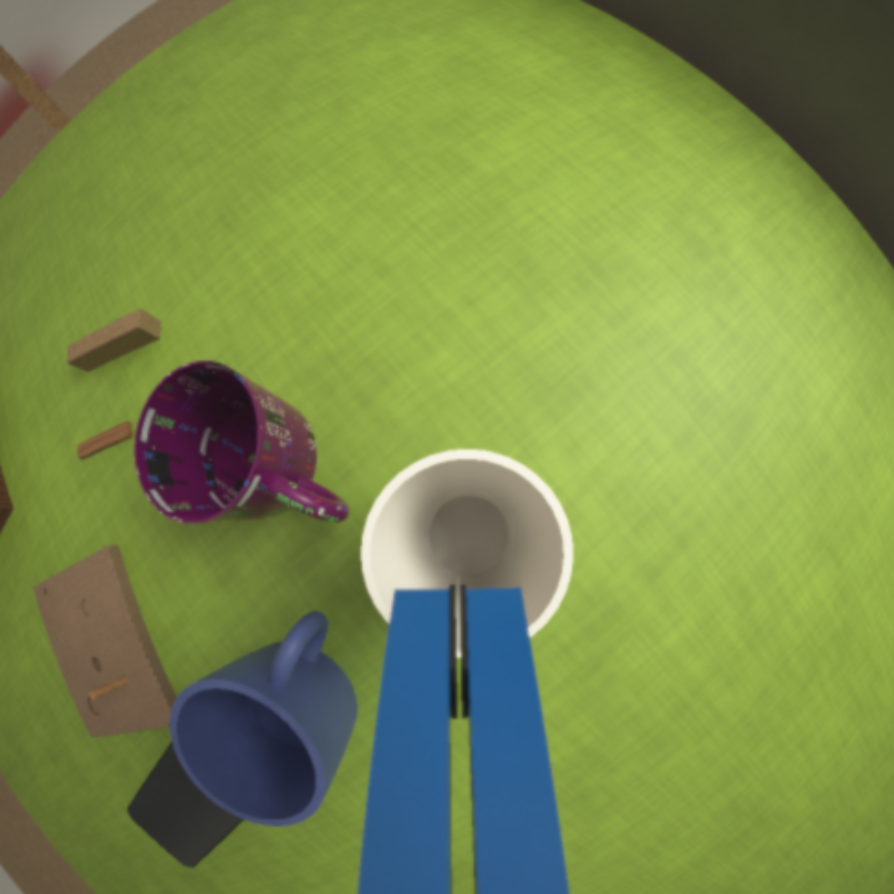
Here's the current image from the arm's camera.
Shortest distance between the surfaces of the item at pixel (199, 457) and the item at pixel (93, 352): 91 mm
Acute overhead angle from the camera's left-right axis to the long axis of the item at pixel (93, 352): 12°
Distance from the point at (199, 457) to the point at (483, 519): 172 mm
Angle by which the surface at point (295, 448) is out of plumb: 1°
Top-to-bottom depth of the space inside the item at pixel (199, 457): 73 mm
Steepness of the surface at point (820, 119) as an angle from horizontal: 90°
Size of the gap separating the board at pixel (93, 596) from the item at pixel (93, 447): 71 mm
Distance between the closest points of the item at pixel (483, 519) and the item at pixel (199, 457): 29 mm
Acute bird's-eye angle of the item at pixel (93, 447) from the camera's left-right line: 15°
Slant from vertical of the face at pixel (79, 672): 90°
